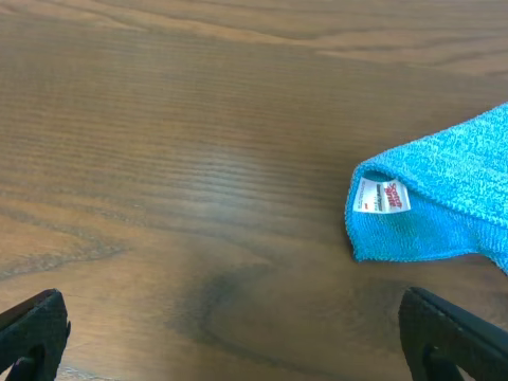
Question: Is the white label located on the left relative to the gripper in this image? Yes or no?
Answer: no

Question: Is the fuzzy blue top cloth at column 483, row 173 located on the left relative to the gripper in this image? Yes or no?
Answer: no

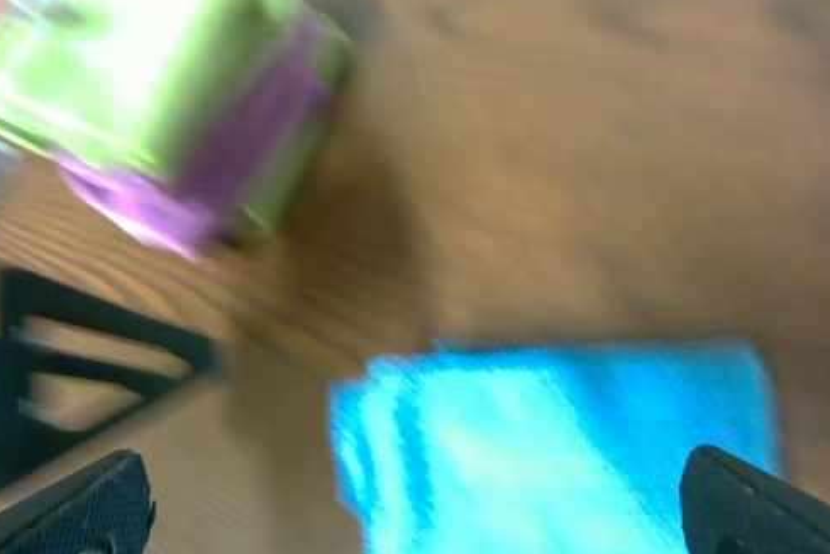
Question: Is the fuzzy blue top cloth at column 510, row 451 located on the left relative to the gripper in this image? Yes or no?
Answer: no

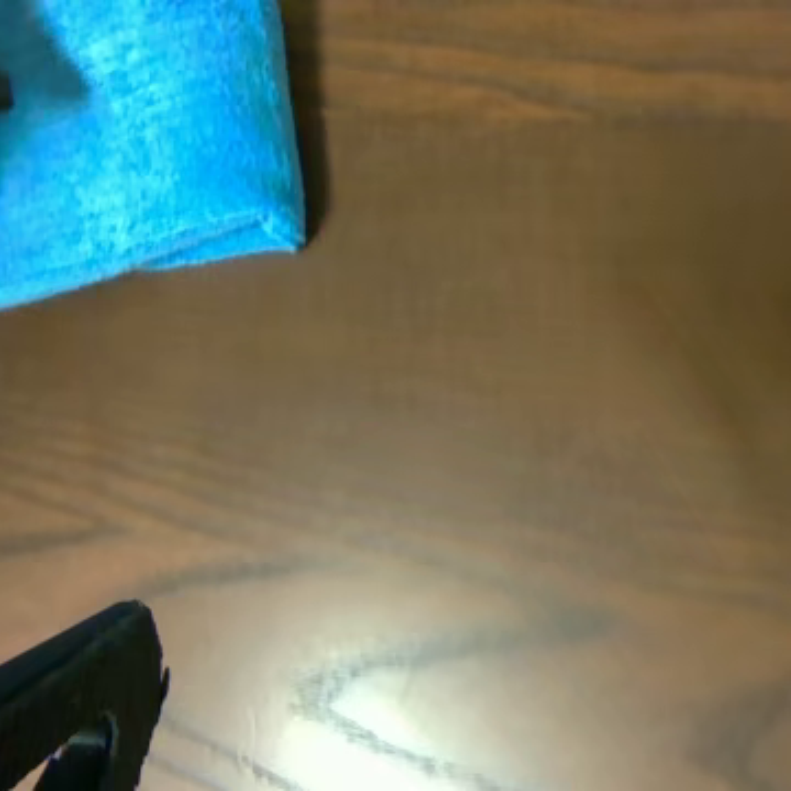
Question: Is the fuzzy blue top cloth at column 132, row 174 located on the left relative to the gripper in this image? Yes or no?
Answer: yes

